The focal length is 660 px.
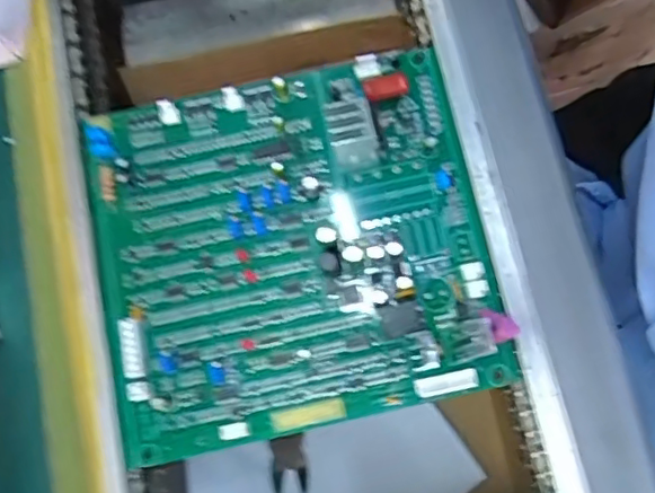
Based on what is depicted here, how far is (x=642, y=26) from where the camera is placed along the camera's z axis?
27.07 inches

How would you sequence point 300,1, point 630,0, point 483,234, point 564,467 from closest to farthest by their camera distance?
point 564,467 < point 483,234 < point 300,1 < point 630,0

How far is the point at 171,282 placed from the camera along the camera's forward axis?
333 millimetres

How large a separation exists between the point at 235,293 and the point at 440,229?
10.6 cm

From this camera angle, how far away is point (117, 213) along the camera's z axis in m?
0.34

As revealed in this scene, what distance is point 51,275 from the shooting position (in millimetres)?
331

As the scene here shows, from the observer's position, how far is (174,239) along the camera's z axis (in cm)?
33.8

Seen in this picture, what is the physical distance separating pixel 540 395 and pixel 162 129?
9.12 inches

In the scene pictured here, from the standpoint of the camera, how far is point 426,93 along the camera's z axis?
343mm

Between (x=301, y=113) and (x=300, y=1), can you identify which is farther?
(x=300, y=1)

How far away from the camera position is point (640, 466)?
286 millimetres

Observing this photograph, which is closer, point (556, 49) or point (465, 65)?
point (465, 65)

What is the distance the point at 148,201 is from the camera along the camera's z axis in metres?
0.34

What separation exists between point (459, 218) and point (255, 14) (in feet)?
0.84

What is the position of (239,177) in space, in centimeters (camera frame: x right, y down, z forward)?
(-4.4, -3.5, 34.2)

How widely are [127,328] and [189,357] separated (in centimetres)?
3.3

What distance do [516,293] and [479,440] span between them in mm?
134

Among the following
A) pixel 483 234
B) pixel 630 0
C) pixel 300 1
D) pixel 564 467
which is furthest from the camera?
pixel 630 0

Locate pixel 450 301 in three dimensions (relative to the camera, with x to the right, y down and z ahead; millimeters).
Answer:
(60, 27, 317)

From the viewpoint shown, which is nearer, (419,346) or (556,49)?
(419,346)

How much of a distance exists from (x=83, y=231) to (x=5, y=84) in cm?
8.8

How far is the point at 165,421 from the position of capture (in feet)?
1.04

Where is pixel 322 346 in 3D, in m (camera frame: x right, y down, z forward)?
(-0.002, 0.048, 0.319)
